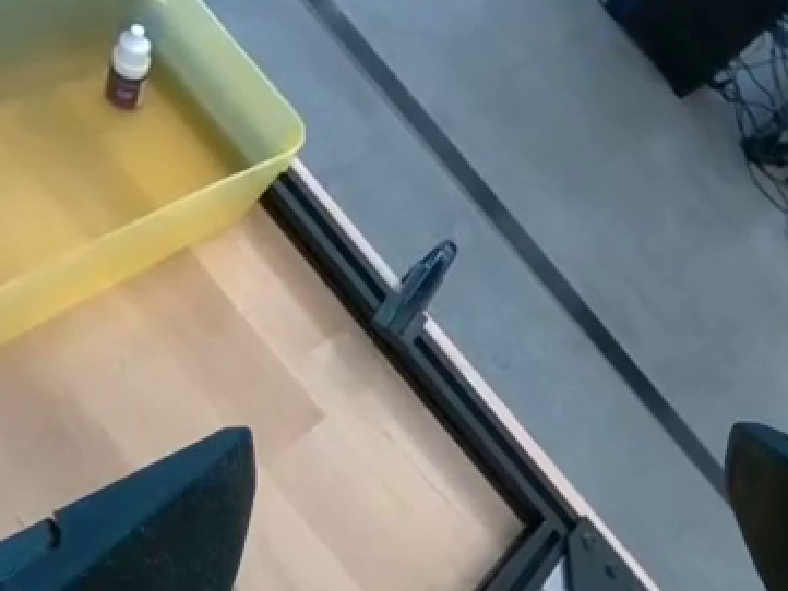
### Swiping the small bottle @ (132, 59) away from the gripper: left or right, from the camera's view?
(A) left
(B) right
A

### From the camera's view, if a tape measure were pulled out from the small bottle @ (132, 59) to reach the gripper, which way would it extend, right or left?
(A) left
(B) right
B

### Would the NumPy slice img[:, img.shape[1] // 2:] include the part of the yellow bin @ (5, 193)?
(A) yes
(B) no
B

